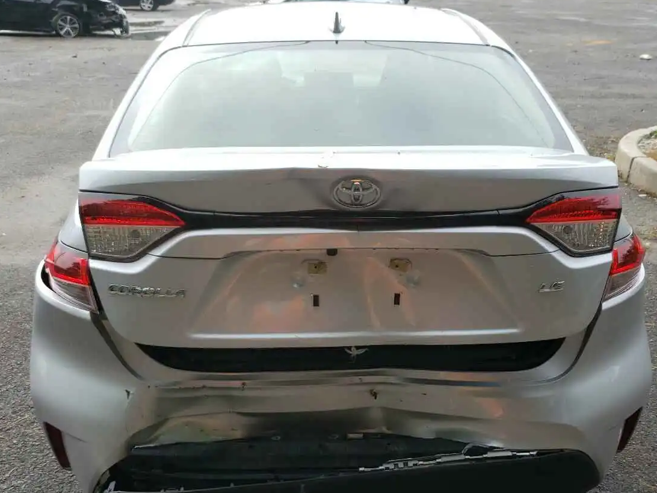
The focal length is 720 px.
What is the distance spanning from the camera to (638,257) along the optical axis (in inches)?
91.5

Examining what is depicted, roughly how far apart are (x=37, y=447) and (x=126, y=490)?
123cm

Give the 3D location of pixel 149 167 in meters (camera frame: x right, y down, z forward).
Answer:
(-0.50, -0.22, 2.03)

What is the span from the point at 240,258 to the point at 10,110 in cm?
946

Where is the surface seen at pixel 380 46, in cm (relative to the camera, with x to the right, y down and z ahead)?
(22, -82, 302)

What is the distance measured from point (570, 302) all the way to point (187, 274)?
1.07 metres

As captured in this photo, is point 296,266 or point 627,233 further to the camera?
point 627,233

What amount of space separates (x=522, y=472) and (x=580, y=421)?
243 millimetres

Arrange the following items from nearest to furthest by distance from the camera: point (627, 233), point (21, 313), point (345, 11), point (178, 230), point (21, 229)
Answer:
point (178, 230) < point (627, 233) < point (345, 11) < point (21, 313) < point (21, 229)

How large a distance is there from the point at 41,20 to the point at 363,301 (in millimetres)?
19524

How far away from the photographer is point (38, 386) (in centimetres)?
224

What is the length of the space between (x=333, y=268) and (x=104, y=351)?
71cm

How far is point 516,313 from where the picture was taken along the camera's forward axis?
2.00 meters

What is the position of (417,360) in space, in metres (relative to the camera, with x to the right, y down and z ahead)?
(0.26, 0.33, 2.08)

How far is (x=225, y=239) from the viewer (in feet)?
6.35

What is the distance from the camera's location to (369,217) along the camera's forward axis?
1.95 m

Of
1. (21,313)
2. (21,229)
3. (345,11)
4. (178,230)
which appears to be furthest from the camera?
(21,229)

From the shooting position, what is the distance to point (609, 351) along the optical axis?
215 centimetres

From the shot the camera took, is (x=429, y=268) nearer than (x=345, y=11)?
Yes

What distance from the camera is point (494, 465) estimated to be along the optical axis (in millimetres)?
1964

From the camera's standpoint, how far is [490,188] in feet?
6.43

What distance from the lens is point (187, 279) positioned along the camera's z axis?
1955mm
